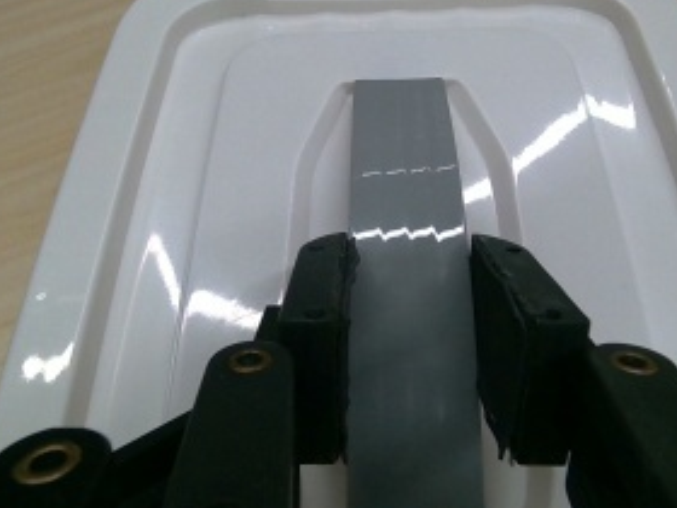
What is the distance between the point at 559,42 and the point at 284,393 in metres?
0.135

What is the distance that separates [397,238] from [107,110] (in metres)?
0.083

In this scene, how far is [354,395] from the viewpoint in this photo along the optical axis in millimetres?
88

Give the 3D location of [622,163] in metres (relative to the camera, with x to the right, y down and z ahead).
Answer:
(0.069, -0.022, 0.123)

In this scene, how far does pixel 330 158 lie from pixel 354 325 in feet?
0.168

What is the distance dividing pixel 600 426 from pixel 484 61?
0.367 ft

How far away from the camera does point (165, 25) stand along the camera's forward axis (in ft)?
0.499

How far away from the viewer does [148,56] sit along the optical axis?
0.144 meters

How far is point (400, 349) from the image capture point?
0.091 m

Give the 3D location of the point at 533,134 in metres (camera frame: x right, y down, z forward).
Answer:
(0.049, -0.030, 0.129)

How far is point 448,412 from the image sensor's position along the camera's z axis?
87 millimetres

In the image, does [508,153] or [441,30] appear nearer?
[508,153]

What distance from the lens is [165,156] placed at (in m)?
0.133

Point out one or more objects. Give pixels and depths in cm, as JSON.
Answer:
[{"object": "grey handle strip", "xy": [402, 170], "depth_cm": 10.8}]

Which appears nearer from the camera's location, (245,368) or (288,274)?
(245,368)

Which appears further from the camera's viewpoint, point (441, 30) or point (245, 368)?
point (441, 30)

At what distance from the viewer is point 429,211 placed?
0.102 meters

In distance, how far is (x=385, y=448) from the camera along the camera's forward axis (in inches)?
3.35
